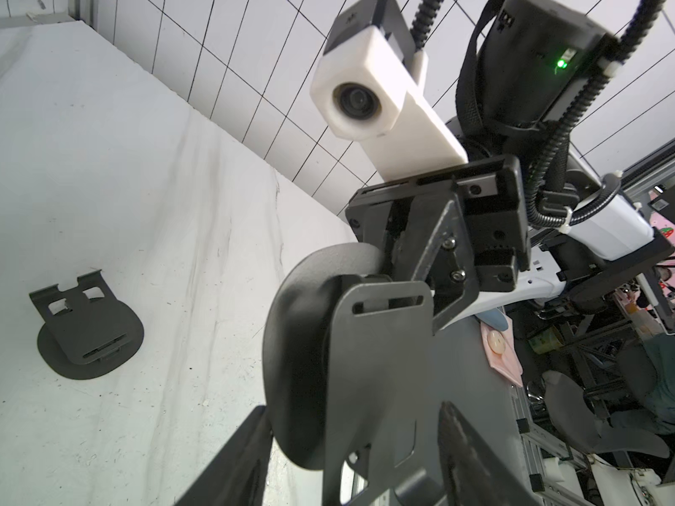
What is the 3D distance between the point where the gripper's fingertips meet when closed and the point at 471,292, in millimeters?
105

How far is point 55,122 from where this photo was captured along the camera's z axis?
413mm

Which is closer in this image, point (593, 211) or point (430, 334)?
point (430, 334)

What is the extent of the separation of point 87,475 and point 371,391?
1.060 feet

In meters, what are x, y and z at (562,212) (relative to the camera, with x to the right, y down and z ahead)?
(0.170, -0.029, 0.211)

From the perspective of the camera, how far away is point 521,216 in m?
0.144

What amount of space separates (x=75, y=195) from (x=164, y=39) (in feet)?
1.236

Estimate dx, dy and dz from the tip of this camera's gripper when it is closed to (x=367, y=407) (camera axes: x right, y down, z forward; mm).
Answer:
(8, -1, 4)

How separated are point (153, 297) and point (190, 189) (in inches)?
7.75

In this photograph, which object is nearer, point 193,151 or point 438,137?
point 438,137

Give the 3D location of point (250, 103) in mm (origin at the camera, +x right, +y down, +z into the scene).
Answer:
(-186, -300, 617)

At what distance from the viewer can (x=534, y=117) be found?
0.175m

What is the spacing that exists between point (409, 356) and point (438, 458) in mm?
458

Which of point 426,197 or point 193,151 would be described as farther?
point 193,151

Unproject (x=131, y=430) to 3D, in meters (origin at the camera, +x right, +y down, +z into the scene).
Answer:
(-0.211, 0.171, 0.295)

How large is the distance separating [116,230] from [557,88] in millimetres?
483

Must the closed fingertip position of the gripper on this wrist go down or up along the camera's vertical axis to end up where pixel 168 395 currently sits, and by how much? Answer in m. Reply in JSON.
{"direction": "down", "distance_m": 0.101}

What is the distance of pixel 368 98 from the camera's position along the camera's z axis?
0.121 metres

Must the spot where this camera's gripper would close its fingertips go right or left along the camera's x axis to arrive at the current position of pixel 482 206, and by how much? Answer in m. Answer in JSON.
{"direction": "right", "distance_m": 0.077}

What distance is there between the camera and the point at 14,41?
0.440 meters

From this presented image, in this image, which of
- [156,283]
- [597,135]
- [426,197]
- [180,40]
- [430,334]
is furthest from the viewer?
[180,40]

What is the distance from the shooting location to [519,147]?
0.188 meters

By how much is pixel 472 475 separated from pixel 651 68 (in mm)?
691

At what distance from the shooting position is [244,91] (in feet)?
1.978

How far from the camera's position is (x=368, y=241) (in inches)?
6.31

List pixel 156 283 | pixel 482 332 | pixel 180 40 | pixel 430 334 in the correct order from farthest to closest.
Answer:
pixel 482 332
pixel 180 40
pixel 156 283
pixel 430 334

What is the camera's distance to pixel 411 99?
4.94 inches
